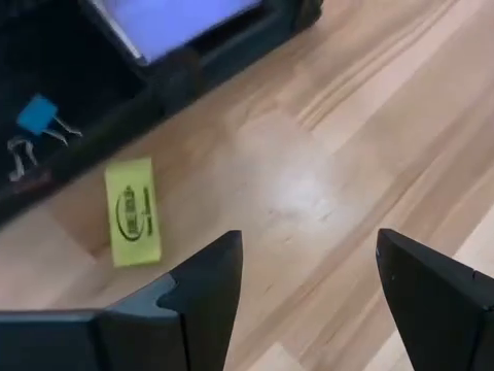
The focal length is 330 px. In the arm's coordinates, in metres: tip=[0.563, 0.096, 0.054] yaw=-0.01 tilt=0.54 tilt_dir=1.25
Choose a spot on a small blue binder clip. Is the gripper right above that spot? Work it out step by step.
Small blue binder clip: pixel (35, 119)
Where the gripper would land: (284, 246)
Gap right in the image ≈ -0.117 m
Gap up in the image ≈ 0.058 m
Image right, in the arm's axes = (cos(yaw), sin(yaw)) = (cos(-0.01), sin(-0.01)) = (1.000, -0.010)
Image up, in the arm's axes = (-sin(yaw), cos(yaw)) = (0.010, 1.000)
Move = gap right · image right + gap up · image up = -0.117 · (1.000, -0.010) + 0.058 · (0.010, 1.000) = (-0.116, 0.059) m
New position = tip + move = (0.563, 0.096) + (-0.116, 0.059) = (0.447, 0.155) m
Length of the move = √((-0.116)² + 0.059²) = 0.130 m
Lined up (within 0.02 m)? 0.130 ≥ 0.02, so no
